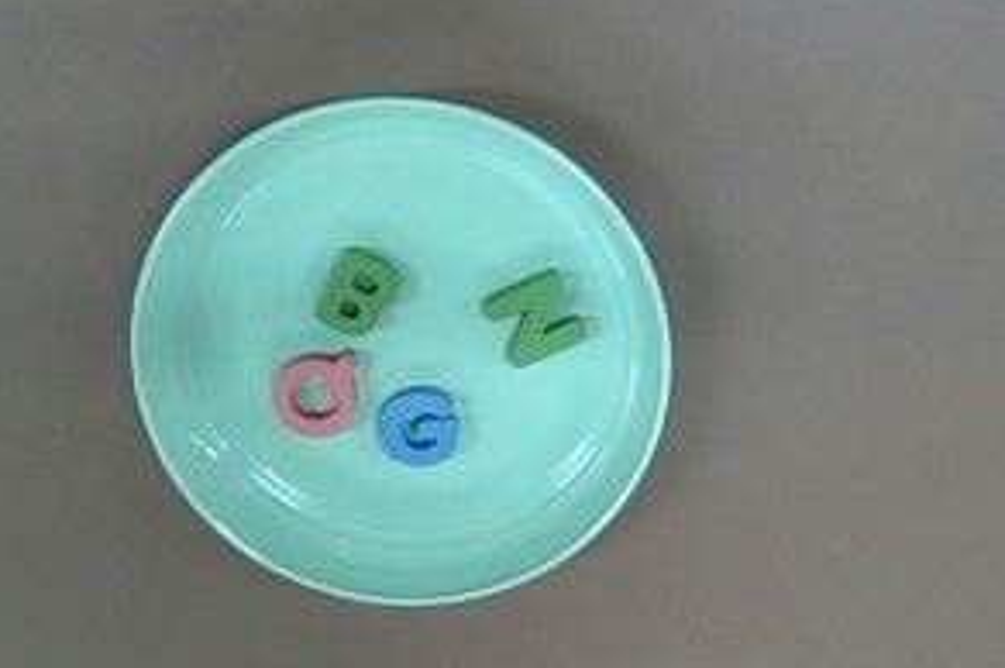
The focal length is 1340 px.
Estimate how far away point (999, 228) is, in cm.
49.7
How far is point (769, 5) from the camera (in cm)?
47.2
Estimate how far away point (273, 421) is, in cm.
52.0
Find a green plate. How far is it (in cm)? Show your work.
Pixel: (542, 383)
Endpoints: (132, 352), (669, 352)
Apparent span = 669 - 132 = 537 px
Actual span ≈ 19.7 cm
Depth = focal length · actual span / apparent span = 1340 · 19.7 / 537 = 49.2 cm
